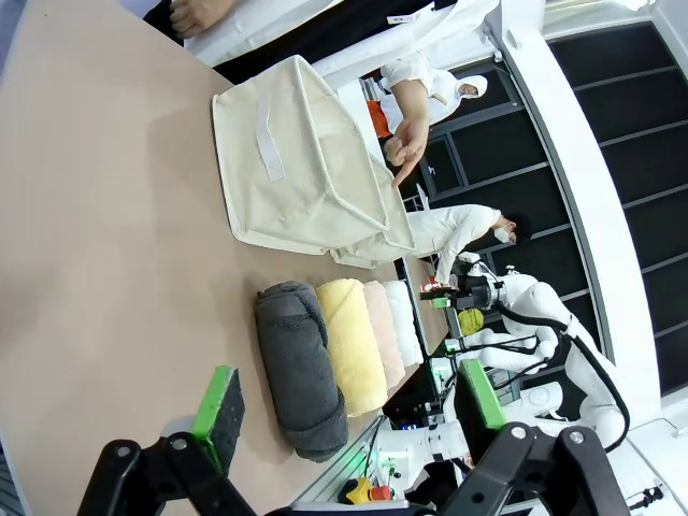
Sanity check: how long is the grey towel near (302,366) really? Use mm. 209 mm.
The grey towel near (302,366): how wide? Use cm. 7.4 cm.
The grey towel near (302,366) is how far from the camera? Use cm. 41.4 cm.
